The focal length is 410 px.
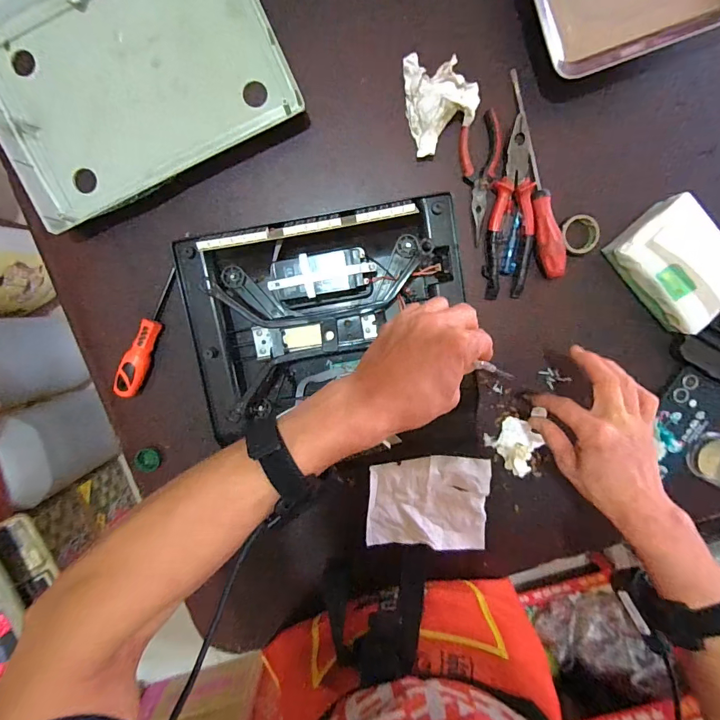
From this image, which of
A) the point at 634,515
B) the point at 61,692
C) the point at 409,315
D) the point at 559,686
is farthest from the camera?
the point at 559,686

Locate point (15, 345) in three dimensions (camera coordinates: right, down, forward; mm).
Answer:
(-895, -38, 1061)

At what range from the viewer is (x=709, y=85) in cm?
49.1

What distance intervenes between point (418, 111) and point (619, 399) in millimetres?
396

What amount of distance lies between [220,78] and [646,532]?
674 mm

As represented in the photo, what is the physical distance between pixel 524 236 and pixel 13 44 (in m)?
0.675

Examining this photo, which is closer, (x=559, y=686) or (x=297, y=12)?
(x=297, y=12)

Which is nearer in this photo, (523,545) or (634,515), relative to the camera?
(634,515)

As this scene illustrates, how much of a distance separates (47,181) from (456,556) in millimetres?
722

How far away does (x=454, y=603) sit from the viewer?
0.523m

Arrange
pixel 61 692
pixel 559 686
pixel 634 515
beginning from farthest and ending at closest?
pixel 559 686, pixel 634 515, pixel 61 692

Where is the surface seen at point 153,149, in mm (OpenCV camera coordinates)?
(-258, -264, 510)

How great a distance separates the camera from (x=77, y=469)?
1.100m

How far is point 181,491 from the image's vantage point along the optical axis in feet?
0.878

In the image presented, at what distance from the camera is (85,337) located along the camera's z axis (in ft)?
1.786

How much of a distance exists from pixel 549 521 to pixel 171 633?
142.3cm

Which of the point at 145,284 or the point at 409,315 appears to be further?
the point at 145,284

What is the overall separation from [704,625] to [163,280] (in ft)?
2.155

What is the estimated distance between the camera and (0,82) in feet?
1.651

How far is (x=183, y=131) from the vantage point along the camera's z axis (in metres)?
0.507

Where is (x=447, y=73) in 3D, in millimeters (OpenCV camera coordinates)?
(102, -334, 475)

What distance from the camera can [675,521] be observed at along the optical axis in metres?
0.366

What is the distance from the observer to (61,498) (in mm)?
1075
